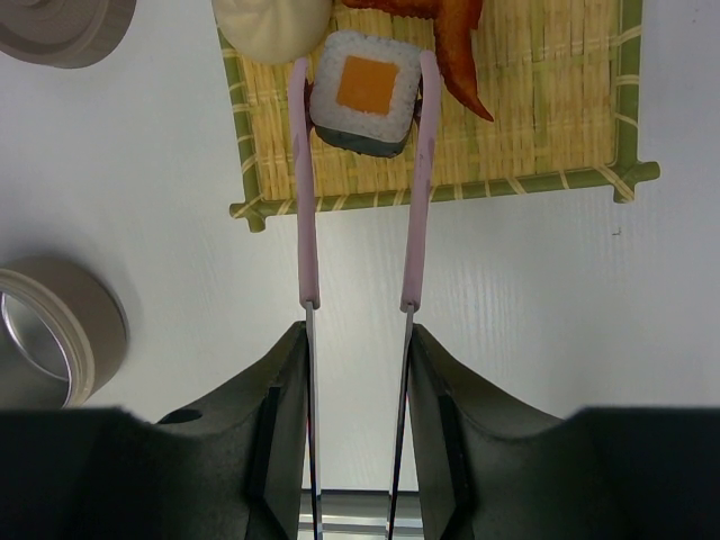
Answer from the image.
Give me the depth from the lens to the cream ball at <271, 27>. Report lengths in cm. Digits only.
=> 20.8
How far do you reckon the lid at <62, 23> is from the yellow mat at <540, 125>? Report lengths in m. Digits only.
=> 0.277
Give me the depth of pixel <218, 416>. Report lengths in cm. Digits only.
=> 7.2
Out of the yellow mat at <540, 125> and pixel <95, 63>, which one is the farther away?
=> pixel <95, 63>
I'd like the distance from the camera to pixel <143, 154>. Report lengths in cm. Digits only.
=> 28.6
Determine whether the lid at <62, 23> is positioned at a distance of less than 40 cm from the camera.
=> Yes
